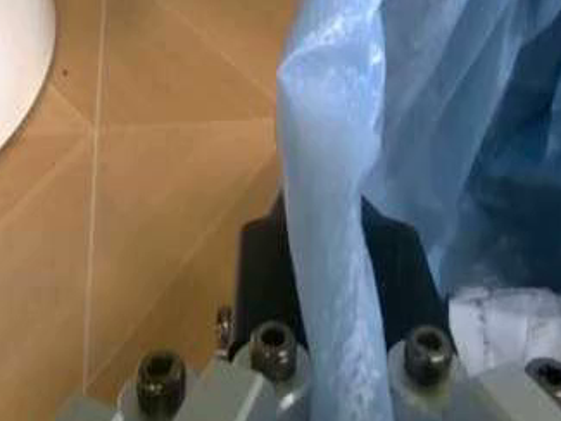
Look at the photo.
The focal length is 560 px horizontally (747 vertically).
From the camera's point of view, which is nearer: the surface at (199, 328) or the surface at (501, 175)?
surface at (501, 175)
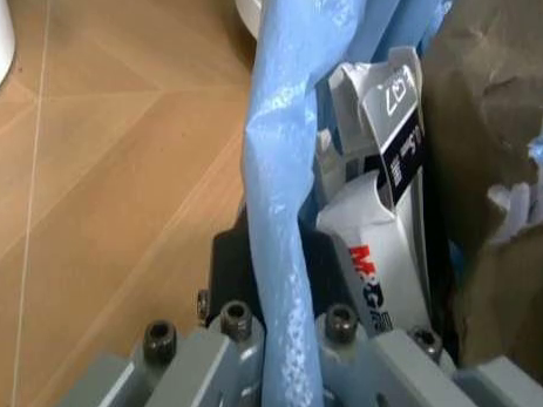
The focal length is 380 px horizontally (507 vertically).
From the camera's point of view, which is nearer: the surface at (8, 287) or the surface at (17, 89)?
surface at (8, 287)
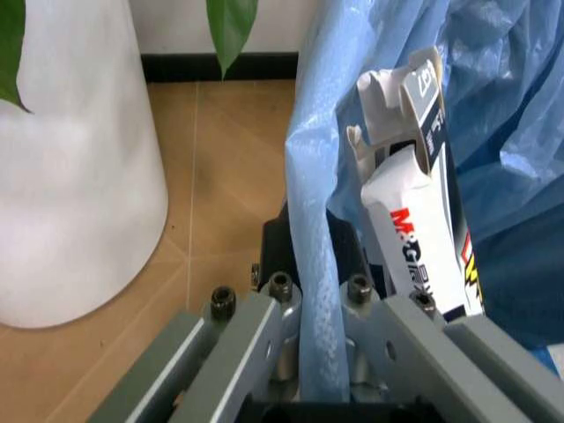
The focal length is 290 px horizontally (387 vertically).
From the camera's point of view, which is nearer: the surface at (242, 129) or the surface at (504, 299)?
surface at (504, 299)
